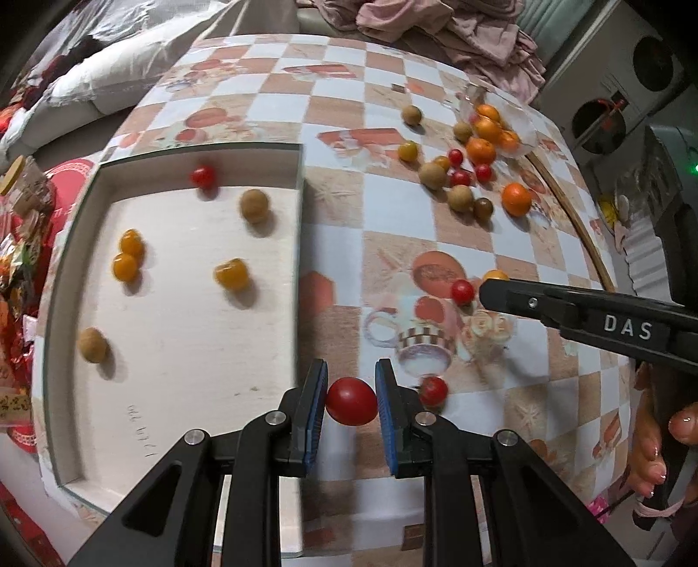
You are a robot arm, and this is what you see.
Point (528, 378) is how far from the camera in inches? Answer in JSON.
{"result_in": 8.1}
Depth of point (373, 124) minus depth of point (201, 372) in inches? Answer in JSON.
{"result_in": 4.0}
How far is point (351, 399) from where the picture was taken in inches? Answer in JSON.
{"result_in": 4.4}
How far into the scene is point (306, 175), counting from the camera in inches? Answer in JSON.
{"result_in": 8.6}
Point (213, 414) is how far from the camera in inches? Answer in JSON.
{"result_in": 5.8}
